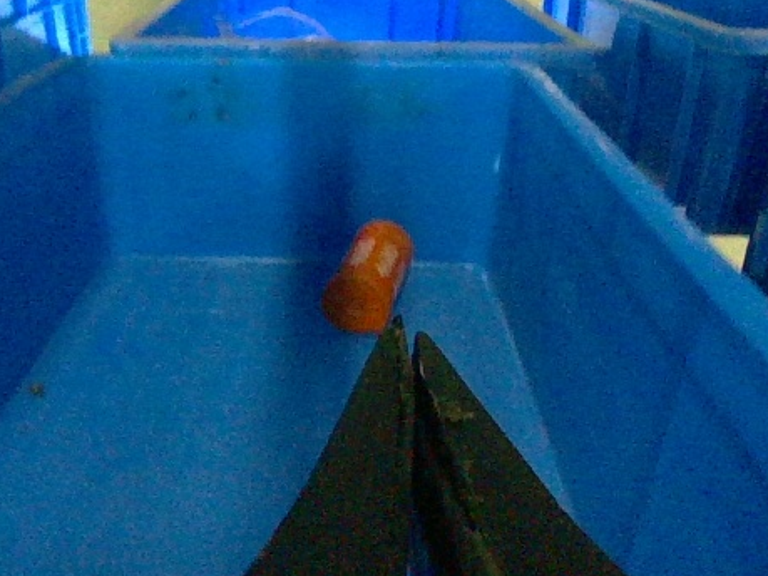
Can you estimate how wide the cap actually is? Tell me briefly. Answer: Looks like 1.6 in.
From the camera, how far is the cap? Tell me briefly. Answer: The depth is 16.2 in.
